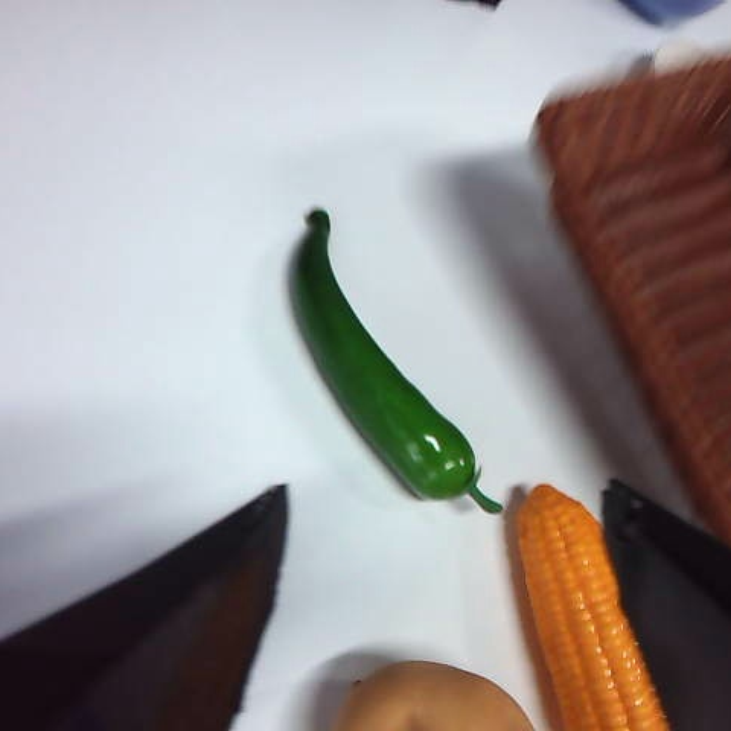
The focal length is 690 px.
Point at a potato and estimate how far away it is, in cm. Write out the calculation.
Location: (428, 702)
Opposite edges: (347, 695), (509, 695)
Size in pixels = 509 − 347 = 162 px
True size ≈ 5.4 cm
Depth = focal length × true size / size in pixels = 690 × 5.4 / 162 = 23.0 cm
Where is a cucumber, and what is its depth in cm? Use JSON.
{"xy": [376, 383], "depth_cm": 30.7}
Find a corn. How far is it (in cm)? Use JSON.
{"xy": [588, 625], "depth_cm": 27.9}
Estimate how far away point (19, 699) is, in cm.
6.1
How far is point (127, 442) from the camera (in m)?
0.272
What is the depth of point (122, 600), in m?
0.087
